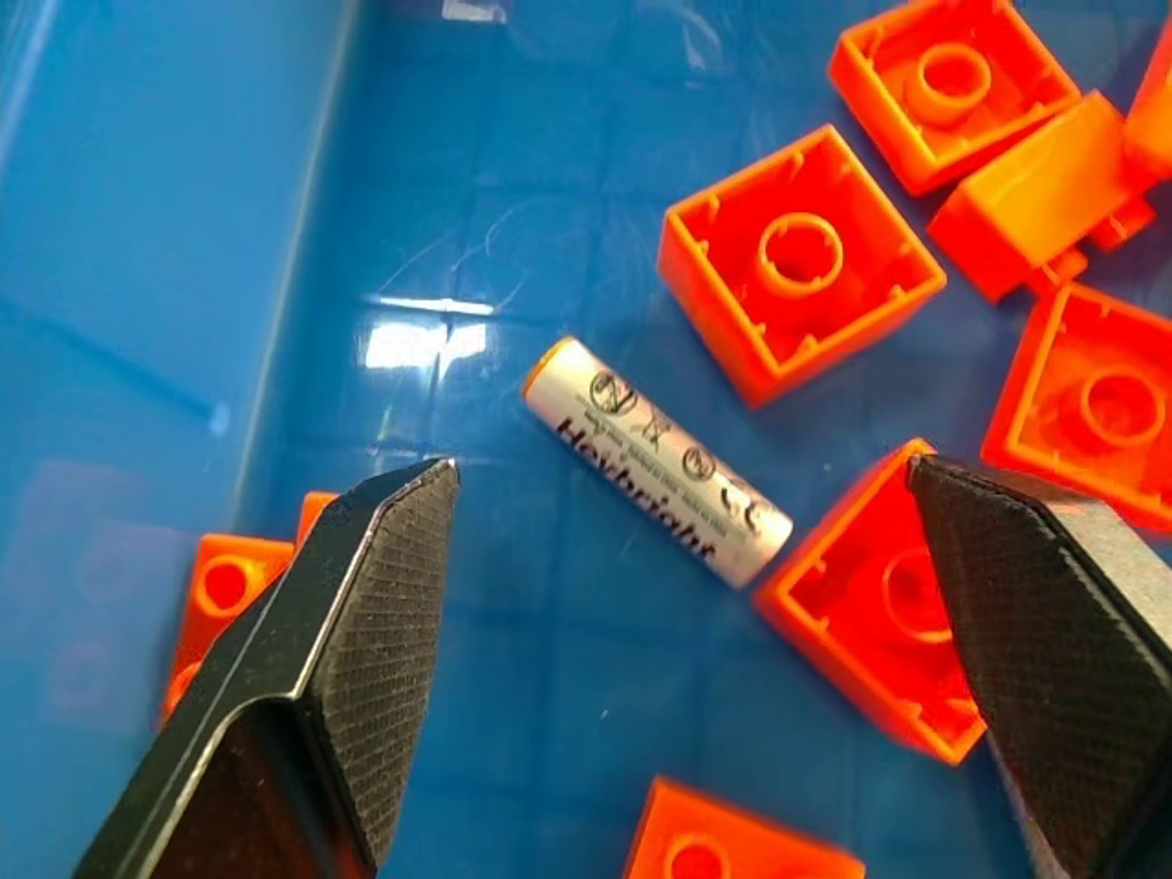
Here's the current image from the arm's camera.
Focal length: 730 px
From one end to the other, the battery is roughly 0.05 metres.
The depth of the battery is 0.12 metres.
